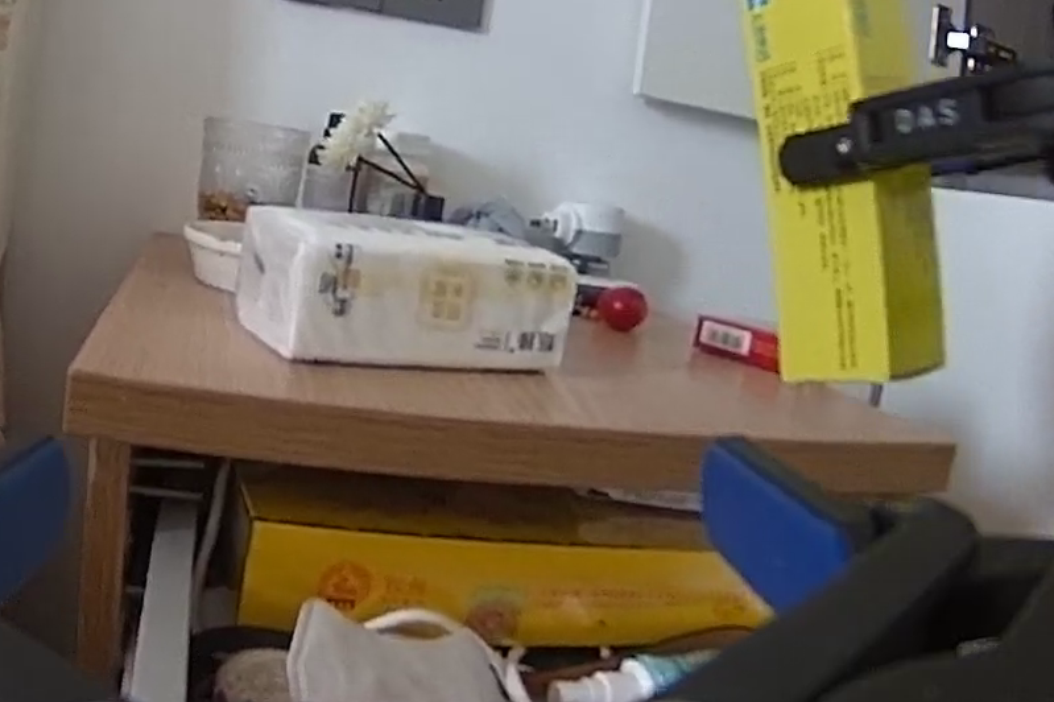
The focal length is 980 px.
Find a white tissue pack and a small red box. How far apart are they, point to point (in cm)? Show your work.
White tissue pack: pixel (404, 293), depth ≈ 41.2 cm
Small red box: pixel (735, 339), depth ≈ 56.6 cm
Difference in the image plane ≈ 20.7 cm
Depth difference = 56.6 − 41.2 = 15.4 cm
Distance = √(difference in the image plane² + depth difference²) = √(20.7² + 15.4²) = 25.8 cm
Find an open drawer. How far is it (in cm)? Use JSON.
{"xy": [174, 605], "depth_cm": 32.1}
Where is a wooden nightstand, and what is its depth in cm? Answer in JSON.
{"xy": [482, 400], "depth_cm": 38.9}
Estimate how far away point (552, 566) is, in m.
0.396
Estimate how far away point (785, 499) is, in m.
0.111
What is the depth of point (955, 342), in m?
0.794
